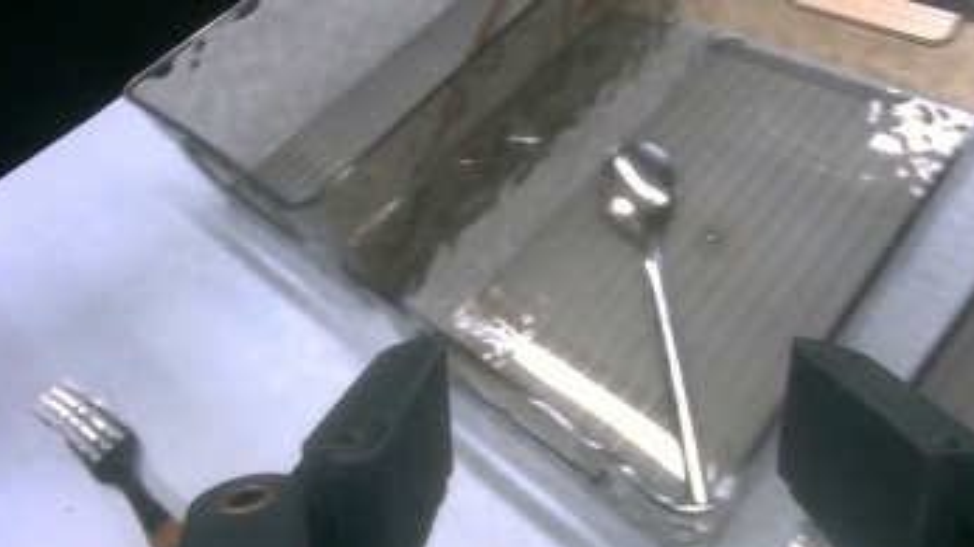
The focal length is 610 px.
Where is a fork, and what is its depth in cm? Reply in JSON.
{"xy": [77, 413], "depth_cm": 29.2}
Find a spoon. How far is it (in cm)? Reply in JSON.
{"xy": [638, 169], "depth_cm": 28.4}
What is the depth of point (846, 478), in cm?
8.2
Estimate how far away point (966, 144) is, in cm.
28.8
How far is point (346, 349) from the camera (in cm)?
29.2
